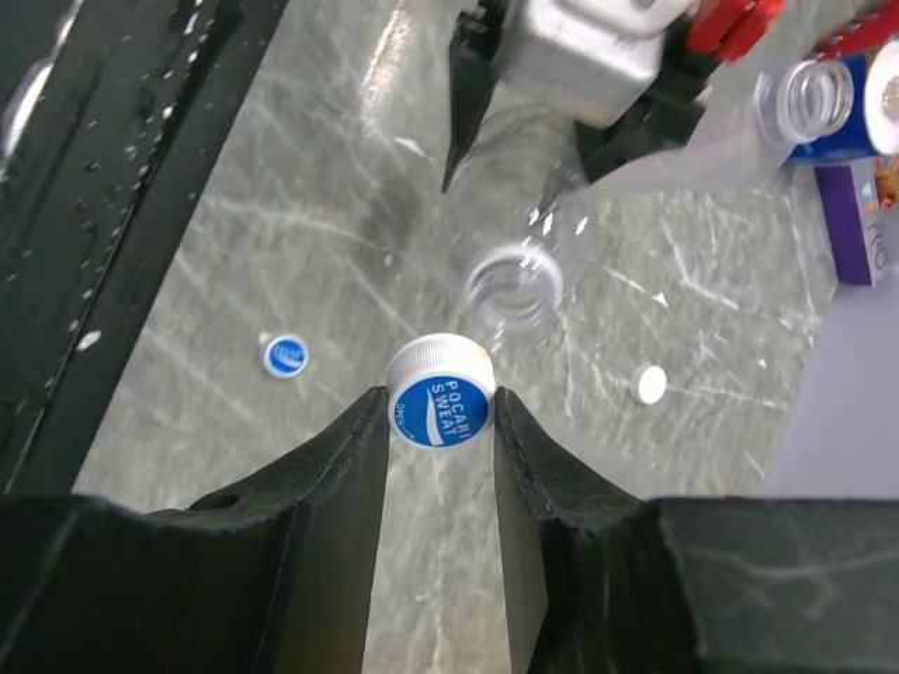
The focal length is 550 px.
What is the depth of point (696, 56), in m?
0.149
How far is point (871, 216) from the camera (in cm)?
65.1
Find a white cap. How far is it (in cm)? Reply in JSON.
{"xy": [441, 382], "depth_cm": 14.0}
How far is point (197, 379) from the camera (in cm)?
36.9
